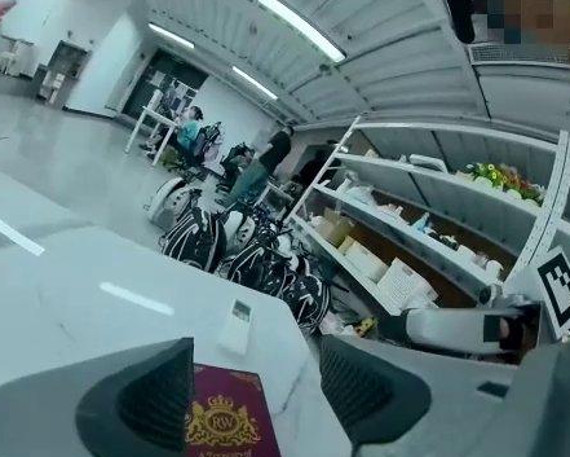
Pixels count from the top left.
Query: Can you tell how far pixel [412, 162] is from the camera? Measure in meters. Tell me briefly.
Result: Roughly 1.28 metres.
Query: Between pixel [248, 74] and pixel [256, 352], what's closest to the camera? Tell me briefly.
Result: Pixel [256, 352], it seems.
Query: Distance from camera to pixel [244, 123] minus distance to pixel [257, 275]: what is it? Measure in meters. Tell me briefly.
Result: About 3.93 metres further away.
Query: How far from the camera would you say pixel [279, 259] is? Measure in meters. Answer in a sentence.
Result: I'd say 1.04 metres.
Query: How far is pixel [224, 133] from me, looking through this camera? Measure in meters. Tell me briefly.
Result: Somewhere near 3.24 metres.
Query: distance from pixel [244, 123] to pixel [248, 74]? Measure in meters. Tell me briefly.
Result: approx 1.40 metres
